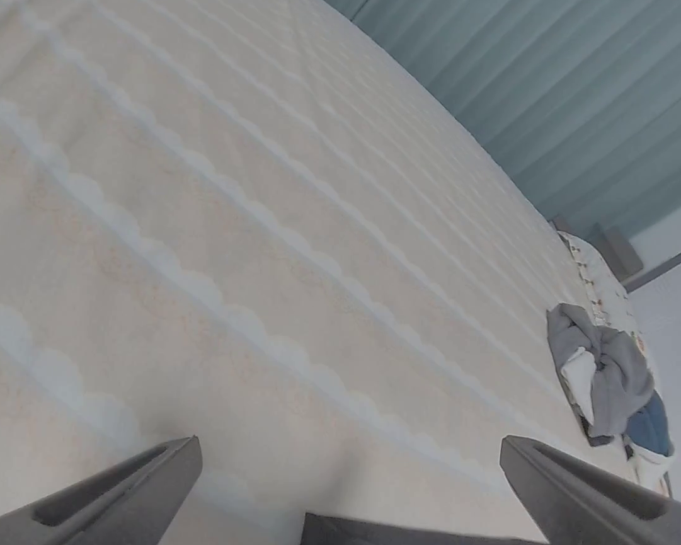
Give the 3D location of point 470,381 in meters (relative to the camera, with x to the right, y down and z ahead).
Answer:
(0.114, 0.095, 0.264)

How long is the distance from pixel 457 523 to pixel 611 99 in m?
1.618

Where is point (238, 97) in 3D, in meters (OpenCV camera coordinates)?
(-0.095, -0.163, 0.277)

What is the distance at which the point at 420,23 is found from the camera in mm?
1084

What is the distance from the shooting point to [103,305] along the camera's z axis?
0.127 metres

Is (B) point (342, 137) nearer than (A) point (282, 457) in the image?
No

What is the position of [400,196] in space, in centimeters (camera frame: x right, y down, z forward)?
(6.9, -8.7, 36.8)

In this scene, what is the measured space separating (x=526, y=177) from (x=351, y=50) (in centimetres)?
109.2

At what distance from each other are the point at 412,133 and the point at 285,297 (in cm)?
47.3

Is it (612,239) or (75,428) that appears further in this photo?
(612,239)

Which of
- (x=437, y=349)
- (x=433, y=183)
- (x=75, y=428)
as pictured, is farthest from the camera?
(x=433, y=183)

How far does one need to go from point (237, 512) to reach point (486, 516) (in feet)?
0.614

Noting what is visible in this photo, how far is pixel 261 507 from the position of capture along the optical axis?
12.1cm

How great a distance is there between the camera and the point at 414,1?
1033mm

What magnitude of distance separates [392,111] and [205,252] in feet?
1.662

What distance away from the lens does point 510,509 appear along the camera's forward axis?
0.687 ft

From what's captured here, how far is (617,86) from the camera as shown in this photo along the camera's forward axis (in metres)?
0.970

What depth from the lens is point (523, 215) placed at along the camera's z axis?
857 millimetres

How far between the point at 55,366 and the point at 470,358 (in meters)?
0.301

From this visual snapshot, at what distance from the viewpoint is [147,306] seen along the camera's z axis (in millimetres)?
141

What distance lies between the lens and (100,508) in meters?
0.045

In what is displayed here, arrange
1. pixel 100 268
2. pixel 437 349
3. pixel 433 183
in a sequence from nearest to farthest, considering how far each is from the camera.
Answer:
1. pixel 100 268
2. pixel 437 349
3. pixel 433 183

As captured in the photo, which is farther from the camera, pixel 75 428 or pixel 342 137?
pixel 342 137
